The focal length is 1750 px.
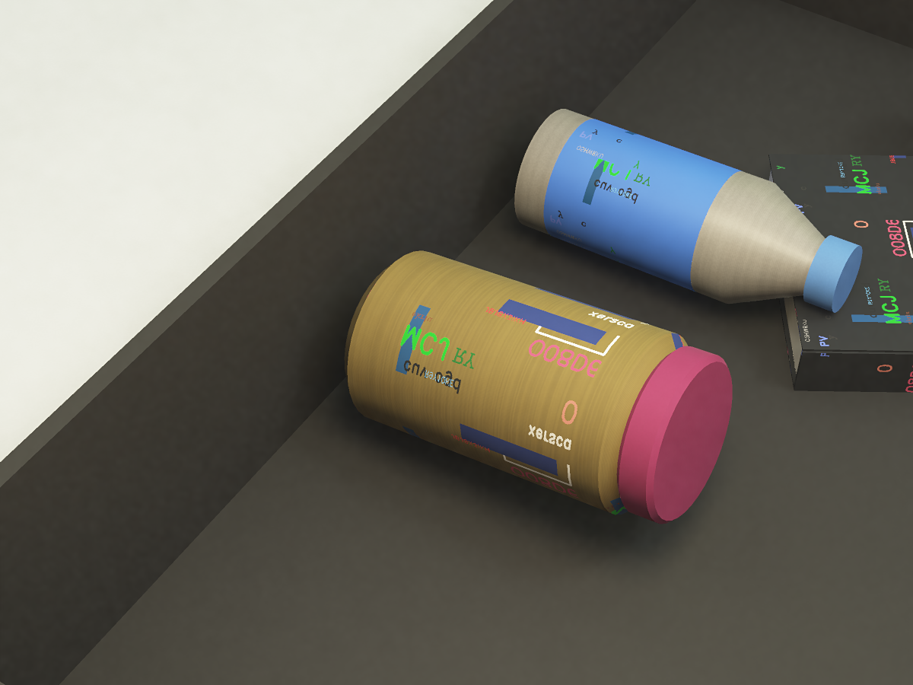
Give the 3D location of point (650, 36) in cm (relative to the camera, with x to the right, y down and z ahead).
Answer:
(9.9, -15.7, 89.8)

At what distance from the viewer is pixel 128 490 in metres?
0.63

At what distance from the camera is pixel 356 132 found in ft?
2.22

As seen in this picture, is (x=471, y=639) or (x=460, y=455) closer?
(x=471, y=639)

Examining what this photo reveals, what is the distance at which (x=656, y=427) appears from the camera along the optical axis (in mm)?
619

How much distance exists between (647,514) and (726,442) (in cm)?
10.1

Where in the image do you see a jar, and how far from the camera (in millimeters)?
(539,385), 638 millimeters

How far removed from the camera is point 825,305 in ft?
2.40

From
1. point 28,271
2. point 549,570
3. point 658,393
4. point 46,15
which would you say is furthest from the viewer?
point 46,15

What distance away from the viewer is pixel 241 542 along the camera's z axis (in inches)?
27.07

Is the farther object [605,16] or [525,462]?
[605,16]

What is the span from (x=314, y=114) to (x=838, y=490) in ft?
1.07

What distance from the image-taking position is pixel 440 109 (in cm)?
72.1

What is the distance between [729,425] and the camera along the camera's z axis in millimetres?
732

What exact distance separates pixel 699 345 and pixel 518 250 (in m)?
0.10

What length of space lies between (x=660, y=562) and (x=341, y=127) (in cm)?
29.8

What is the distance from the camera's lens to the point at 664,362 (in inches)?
24.86

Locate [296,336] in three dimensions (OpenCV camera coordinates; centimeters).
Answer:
(-6.3, -0.2, 69.2)
